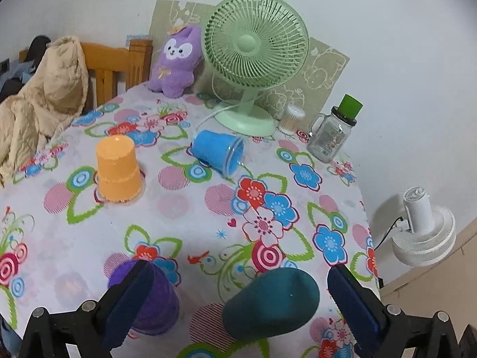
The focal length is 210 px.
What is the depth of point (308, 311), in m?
0.142
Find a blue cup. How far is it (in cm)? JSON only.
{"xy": [223, 151], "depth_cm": 32.7}
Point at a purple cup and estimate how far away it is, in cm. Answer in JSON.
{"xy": [158, 313], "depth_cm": 13.5}
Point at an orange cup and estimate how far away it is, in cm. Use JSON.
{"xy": [119, 175], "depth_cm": 23.6}
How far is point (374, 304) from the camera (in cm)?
6.9
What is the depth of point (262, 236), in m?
0.313
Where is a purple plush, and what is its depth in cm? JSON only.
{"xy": [172, 74], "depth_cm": 47.2}
